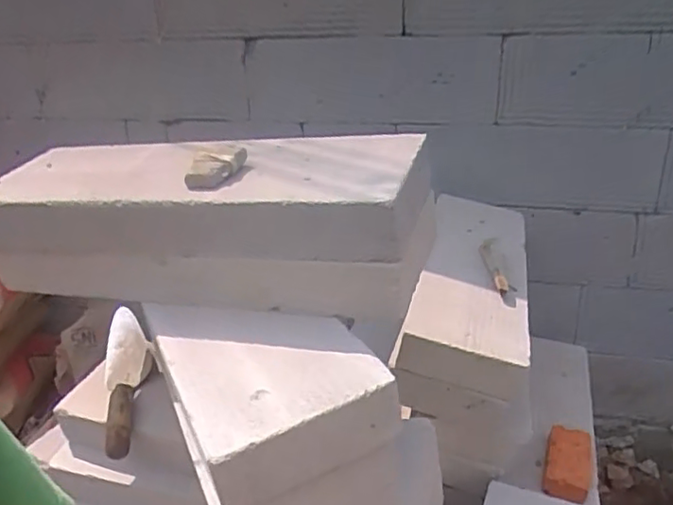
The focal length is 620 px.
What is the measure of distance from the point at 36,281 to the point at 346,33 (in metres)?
0.69

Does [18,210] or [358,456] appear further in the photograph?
[18,210]

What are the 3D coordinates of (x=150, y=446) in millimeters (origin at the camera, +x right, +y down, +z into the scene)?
(-276, 288, 912)

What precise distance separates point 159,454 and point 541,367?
0.86 m

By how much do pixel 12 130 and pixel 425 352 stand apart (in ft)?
3.79

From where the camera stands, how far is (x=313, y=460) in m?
0.61

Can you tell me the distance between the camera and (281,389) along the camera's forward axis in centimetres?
60.5

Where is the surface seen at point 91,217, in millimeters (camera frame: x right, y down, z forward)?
(-294, -42, 735)

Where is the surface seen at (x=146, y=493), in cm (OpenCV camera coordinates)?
(-28.3, 35.7, 91.2)

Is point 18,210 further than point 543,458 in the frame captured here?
No

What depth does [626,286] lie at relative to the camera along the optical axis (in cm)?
144.5

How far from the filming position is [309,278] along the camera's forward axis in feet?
2.27

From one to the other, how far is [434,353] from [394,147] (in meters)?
0.36

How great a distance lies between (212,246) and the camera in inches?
28.11

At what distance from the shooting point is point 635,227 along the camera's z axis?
138.1 cm

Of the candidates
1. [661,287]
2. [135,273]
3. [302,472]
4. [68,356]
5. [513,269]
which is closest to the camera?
[302,472]

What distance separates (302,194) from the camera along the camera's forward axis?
2.126ft

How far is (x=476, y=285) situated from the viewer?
1.08 meters

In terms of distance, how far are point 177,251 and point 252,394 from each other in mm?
220

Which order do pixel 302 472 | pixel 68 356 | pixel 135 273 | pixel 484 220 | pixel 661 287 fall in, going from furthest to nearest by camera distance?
pixel 68 356
pixel 661 287
pixel 484 220
pixel 135 273
pixel 302 472

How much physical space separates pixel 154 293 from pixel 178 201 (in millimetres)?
145

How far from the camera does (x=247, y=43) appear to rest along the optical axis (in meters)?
1.24

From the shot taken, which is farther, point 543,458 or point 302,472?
point 543,458
